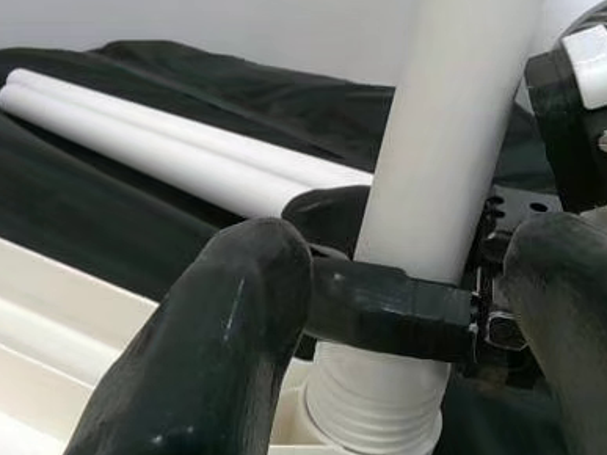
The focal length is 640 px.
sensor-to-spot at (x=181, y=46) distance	30.8 in
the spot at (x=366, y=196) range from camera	9.0 in
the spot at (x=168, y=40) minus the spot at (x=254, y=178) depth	14.0 in
